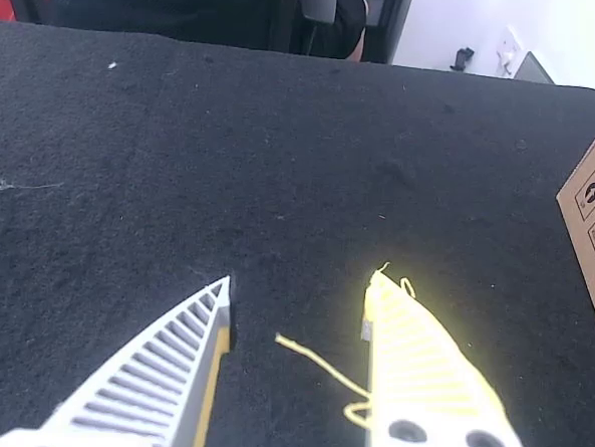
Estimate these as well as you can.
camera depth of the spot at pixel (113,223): 27.1 cm.
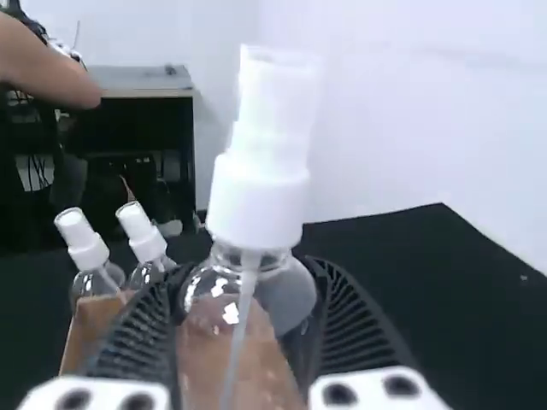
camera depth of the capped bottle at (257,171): 9.1 cm.
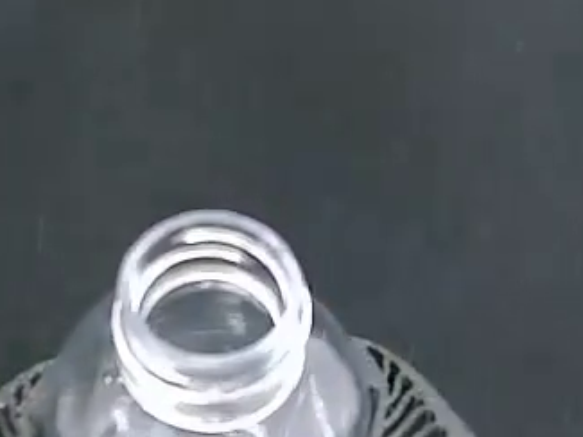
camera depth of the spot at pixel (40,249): 24.4 cm.
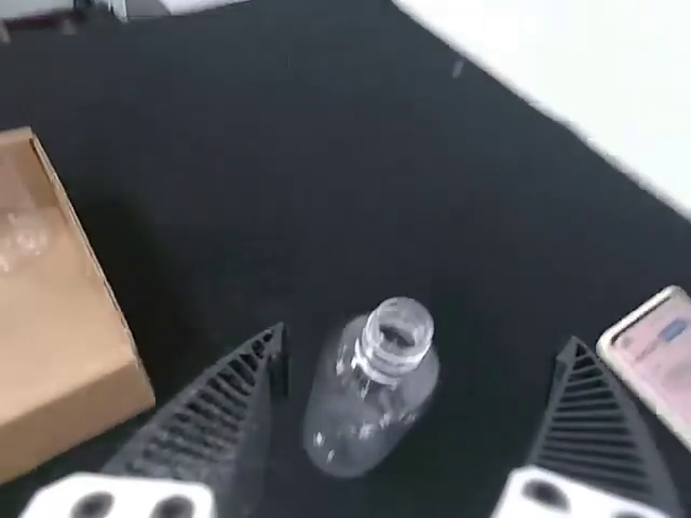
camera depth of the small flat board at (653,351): 26.6 cm.
